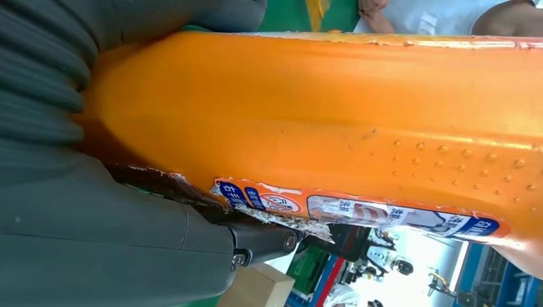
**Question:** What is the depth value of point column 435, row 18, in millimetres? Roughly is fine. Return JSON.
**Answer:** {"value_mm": 778}

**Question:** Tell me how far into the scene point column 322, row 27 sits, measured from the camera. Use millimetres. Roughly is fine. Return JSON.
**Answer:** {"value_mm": 670}

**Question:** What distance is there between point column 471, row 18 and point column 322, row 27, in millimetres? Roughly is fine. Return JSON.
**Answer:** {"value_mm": 422}

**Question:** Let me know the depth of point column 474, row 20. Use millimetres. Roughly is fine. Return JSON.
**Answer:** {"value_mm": 730}

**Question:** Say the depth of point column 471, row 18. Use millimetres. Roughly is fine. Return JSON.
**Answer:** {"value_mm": 732}

